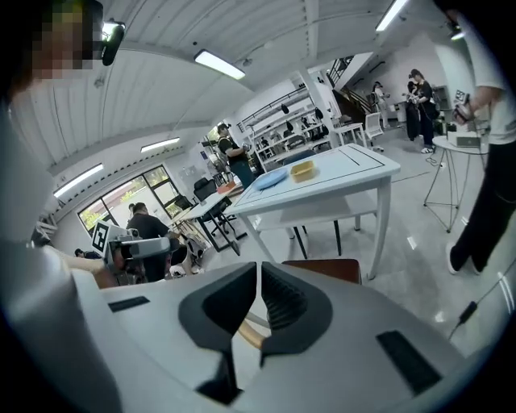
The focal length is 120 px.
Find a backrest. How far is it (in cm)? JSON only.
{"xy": [205, 191], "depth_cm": 238.1}
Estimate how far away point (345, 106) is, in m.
3.071
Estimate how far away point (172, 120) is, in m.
2.331
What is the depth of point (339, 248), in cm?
83.6
